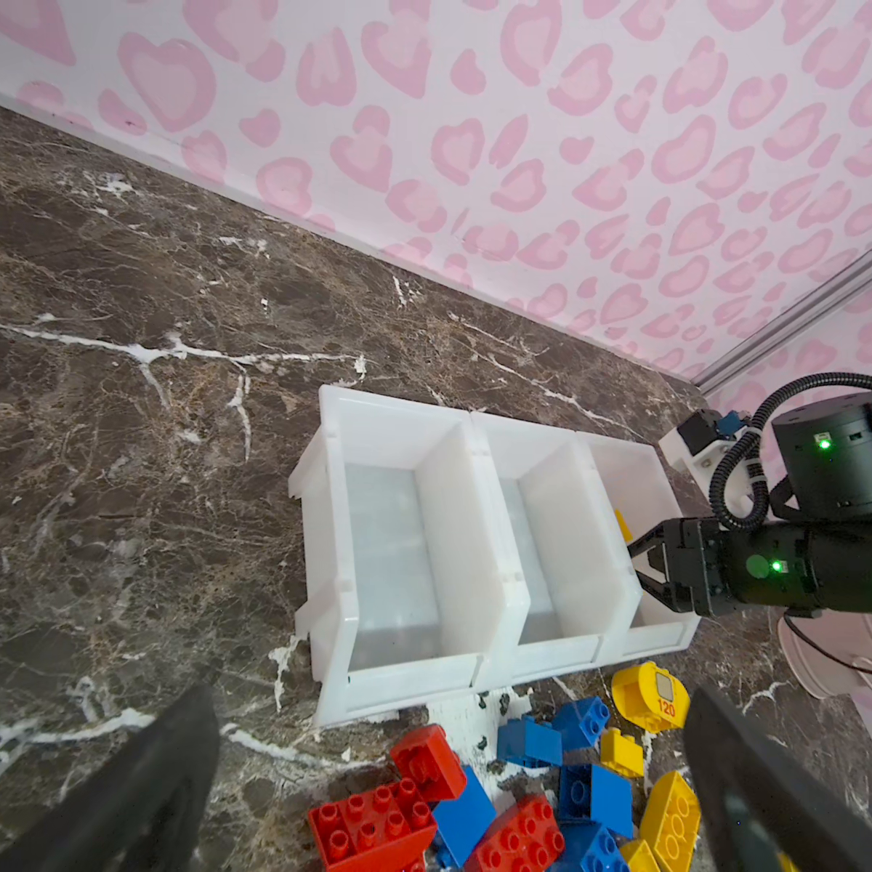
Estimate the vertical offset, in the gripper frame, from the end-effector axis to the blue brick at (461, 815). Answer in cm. Down 23.6cm.
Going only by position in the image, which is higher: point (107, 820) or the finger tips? The finger tips.
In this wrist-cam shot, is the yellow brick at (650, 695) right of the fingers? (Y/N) Y.
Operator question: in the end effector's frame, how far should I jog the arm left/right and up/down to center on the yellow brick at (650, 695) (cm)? Right 16.9cm, down 27.8cm.
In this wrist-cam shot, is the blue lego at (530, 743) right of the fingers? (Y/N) Y.
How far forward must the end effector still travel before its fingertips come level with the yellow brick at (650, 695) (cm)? 20.9cm.
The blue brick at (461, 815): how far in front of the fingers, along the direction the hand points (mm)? 103mm.
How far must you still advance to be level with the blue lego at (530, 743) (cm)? 14.2cm.
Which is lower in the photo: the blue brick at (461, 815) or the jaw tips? The blue brick at (461, 815).
